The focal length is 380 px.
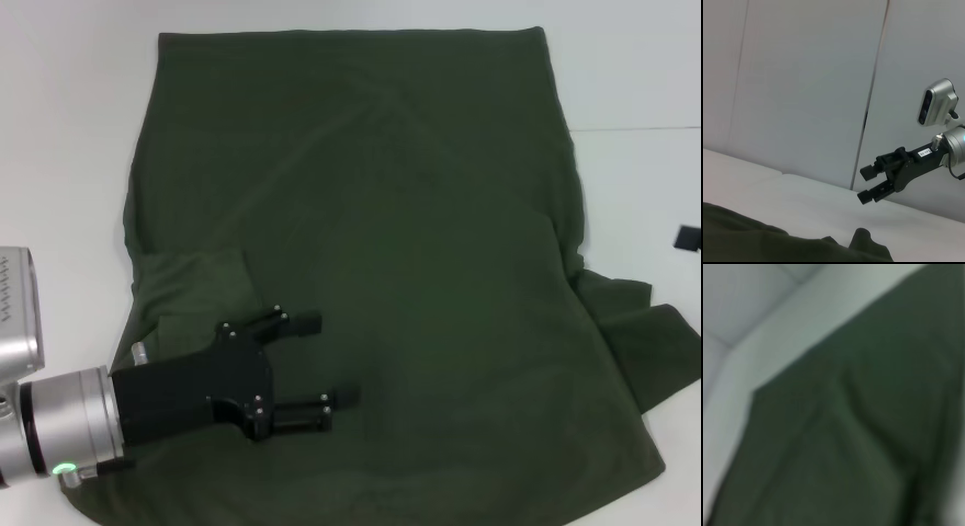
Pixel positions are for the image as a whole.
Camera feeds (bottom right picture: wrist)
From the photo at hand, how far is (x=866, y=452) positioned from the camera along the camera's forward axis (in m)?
0.44

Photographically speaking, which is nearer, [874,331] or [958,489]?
[958,489]

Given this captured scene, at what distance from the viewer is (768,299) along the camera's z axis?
116.1cm

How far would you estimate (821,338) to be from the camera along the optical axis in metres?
0.76

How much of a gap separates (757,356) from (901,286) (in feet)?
1.79

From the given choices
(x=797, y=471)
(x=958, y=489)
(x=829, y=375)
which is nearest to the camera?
(x=958, y=489)

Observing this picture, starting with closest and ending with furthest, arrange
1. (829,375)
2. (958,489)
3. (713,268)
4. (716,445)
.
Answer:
1. (958,489)
2. (829,375)
3. (716,445)
4. (713,268)

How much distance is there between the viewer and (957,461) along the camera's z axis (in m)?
0.34

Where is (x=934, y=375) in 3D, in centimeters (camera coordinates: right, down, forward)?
(11.2, -2.2, 42.2)

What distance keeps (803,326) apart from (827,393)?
0.34 metres

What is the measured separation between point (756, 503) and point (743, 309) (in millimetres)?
788

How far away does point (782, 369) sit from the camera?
33.03 inches

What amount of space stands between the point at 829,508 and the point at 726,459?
1.376 feet

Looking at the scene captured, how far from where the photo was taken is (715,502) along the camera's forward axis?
2.254 ft

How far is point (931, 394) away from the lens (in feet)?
1.33

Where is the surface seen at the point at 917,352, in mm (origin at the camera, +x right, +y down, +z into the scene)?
(105, -53, 476)

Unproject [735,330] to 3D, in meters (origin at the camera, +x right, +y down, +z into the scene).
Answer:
(-0.328, -0.216, 1.276)

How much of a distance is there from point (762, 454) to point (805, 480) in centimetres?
17.7

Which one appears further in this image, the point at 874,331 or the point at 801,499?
the point at 874,331

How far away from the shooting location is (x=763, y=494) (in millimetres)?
568

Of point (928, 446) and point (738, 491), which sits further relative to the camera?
point (738, 491)

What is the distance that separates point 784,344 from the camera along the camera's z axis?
3.045ft

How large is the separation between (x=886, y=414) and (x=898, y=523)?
0.461ft
